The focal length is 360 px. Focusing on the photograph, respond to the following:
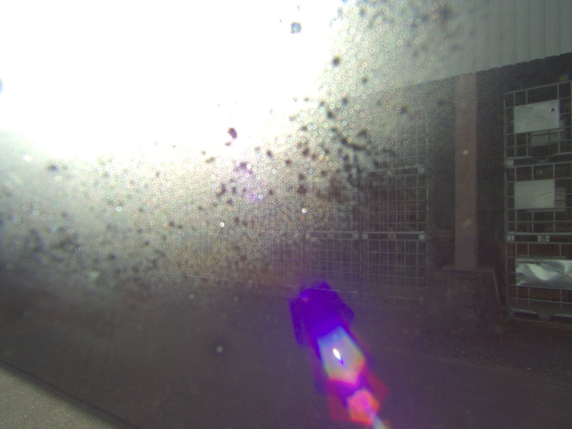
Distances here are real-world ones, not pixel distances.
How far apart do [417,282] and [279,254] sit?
3483 millimetres

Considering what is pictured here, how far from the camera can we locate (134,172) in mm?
21886

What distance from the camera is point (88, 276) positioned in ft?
34.1

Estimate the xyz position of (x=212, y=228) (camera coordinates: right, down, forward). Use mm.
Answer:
(-2260, 422, 10808)

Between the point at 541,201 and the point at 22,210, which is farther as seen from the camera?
the point at 22,210

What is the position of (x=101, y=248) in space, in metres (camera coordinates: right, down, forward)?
(-6.94, 1.21, 13.08)

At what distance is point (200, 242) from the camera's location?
9.73m

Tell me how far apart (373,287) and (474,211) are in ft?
9.68

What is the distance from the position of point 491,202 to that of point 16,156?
2232 cm

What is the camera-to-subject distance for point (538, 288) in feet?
17.9

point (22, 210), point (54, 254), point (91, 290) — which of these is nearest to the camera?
point (91, 290)

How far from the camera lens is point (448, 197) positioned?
63.7ft

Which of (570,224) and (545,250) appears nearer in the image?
(570,224)

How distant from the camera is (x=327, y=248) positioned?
8.52 metres

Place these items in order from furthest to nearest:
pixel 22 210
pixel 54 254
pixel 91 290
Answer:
pixel 22 210 > pixel 54 254 > pixel 91 290

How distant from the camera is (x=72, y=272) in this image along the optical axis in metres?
11.0

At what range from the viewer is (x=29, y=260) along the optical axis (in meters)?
14.4

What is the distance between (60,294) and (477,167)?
866cm

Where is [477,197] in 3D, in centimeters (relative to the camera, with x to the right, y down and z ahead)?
(315, -26, 600)

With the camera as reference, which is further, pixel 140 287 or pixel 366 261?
pixel 140 287

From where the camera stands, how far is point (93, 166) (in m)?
21.8

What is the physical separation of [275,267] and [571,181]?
5732mm

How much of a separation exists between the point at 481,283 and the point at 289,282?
13.9 feet
